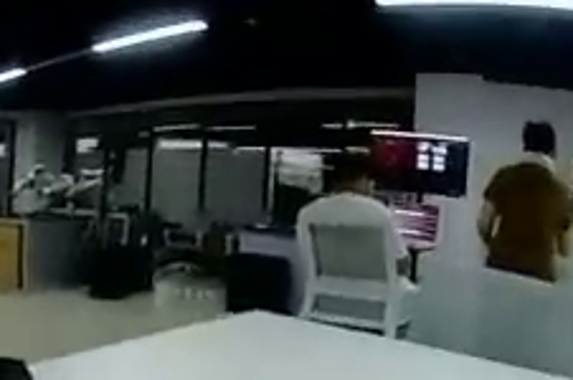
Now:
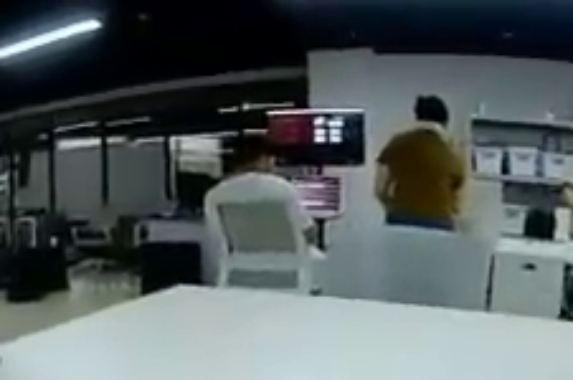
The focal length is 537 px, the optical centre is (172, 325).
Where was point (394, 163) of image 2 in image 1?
[499, 199]
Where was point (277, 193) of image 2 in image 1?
[373, 219]
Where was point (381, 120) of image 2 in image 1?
[487, 151]
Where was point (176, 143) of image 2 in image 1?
[277, 154]
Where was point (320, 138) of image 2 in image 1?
[423, 164]
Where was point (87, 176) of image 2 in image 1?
[184, 178]
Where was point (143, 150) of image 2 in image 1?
[243, 158]
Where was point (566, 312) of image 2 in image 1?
out of view
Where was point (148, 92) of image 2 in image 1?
[252, 99]
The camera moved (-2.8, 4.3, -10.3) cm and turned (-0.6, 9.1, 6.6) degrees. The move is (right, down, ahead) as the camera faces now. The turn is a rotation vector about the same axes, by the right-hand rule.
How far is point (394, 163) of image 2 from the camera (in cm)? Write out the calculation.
Same point in image 1: (499, 199)
Lens distortion: too large to triangulate
Estimated depth ~ 234.3 cm
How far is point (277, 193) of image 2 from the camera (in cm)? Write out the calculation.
Same point in image 1: (373, 219)
Lens distortion: too large to triangulate
Estimated depth ~ 250.8 cm
